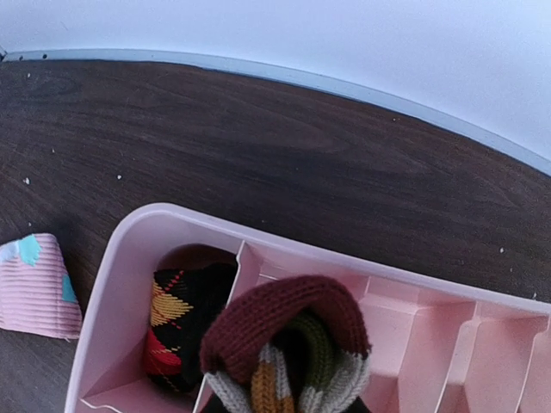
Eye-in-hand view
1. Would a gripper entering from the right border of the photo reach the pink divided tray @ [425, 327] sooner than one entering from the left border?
yes
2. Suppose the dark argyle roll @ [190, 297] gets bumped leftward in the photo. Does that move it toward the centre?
no
